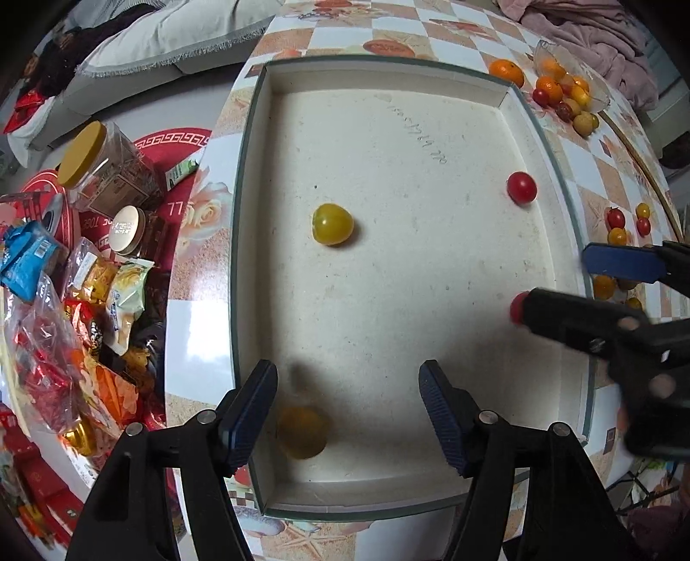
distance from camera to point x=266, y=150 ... 15.3 centimeters.
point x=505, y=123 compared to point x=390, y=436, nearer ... Point x=390, y=436.
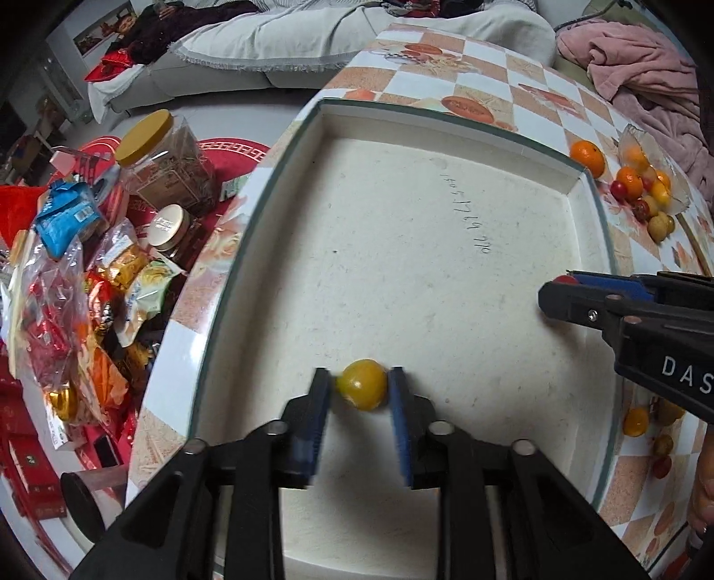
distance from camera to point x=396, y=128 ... 16.7 centimeters.
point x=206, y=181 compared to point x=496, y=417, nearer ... Point x=496, y=417.
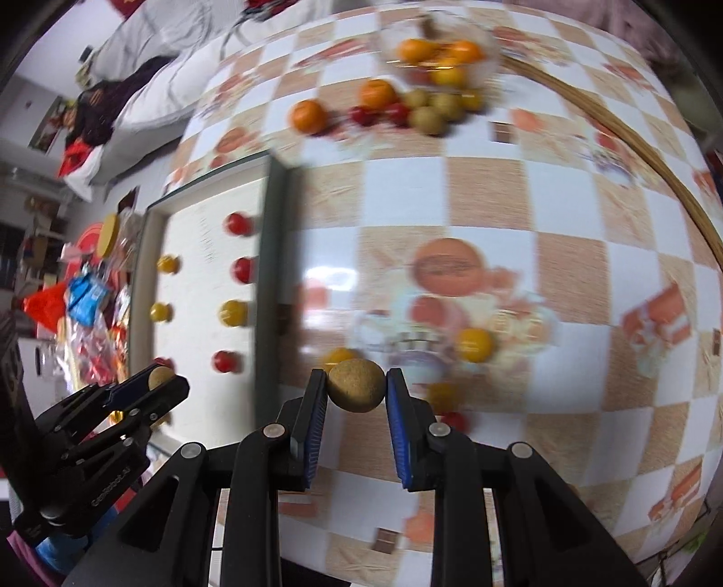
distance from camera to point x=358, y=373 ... 11.3 centimeters.
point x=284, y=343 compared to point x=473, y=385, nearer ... Point x=473, y=385.
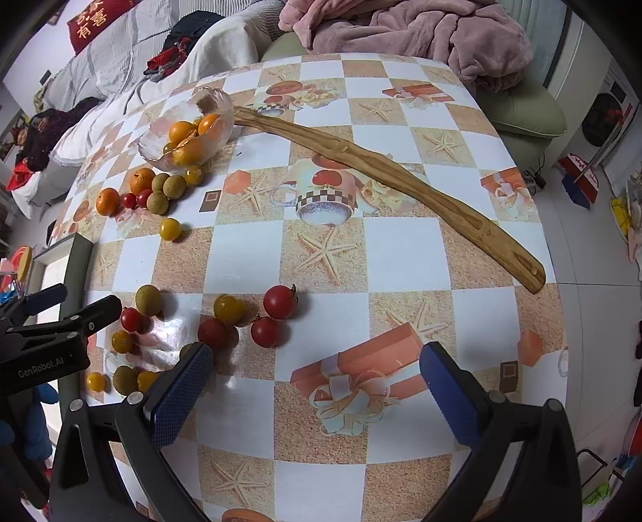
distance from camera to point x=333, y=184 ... 21.0 centimeters.
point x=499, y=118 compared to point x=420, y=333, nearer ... Point x=420, y=333.
